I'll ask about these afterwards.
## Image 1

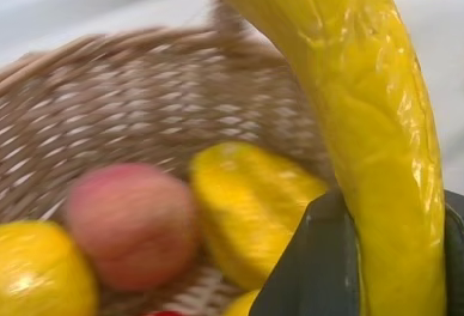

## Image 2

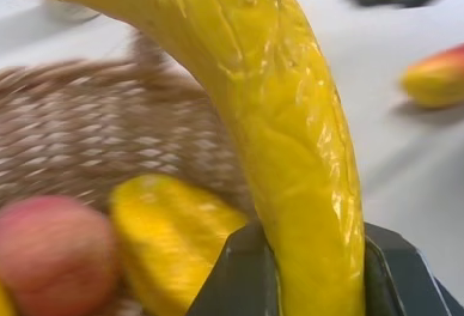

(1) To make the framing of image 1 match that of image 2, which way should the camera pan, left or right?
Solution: Right
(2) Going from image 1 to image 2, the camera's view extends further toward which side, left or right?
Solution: Right
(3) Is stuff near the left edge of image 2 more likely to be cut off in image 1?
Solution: No
